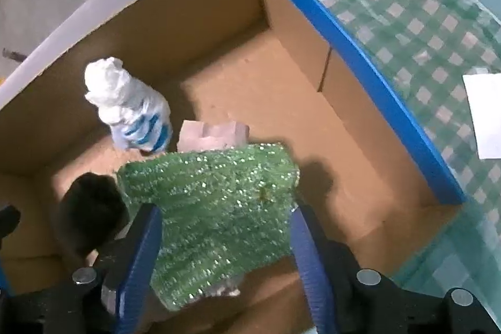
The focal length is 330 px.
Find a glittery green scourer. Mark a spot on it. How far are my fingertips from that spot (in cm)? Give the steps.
Where the fingertips would meet: pixel (227, 221), depth ≈ 12.9 cm
Glittery green scourer: pixel (228, 203), depth ≈ 17.2 cm
Forward = object depth − fingertip depth = 17.2 − 12.9 = 4.3 cm
Right of the fingertips ≈ 0.1 cm
Down from the fingertips ≈ 0.2 cm
Total distance = √(forward² + right² + down²) = √(4.3² + 0.1² + 0.2²) = 4.3 cm
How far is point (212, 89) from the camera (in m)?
0.302
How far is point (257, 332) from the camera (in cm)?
17.6
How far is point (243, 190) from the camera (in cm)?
18.0
